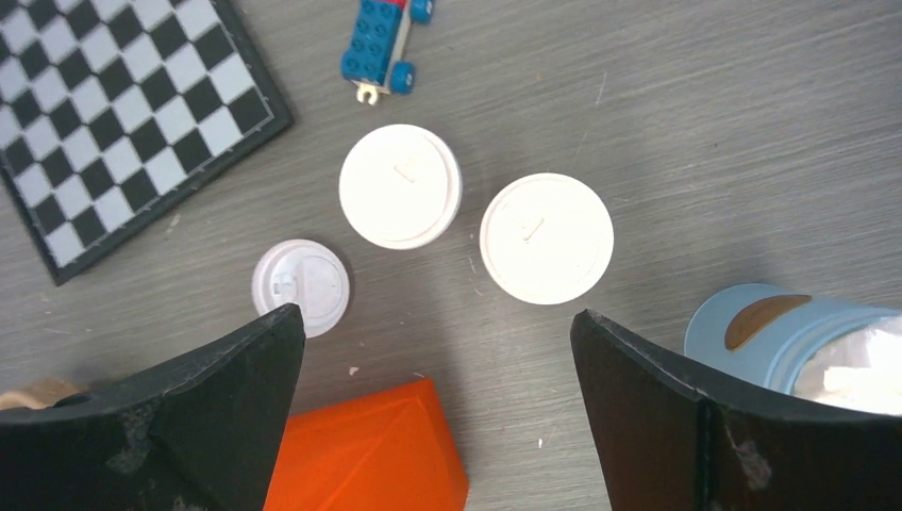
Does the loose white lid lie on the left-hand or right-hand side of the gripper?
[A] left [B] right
[A] left
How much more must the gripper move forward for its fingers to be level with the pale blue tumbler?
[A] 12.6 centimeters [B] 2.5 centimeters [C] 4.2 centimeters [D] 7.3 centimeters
[C] 4.2 centimeters
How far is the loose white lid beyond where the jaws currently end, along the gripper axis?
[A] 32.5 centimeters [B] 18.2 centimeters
[B] 18.2 centimeters
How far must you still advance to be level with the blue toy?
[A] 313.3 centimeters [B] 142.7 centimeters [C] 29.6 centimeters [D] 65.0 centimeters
[C] 29.6 centimeters
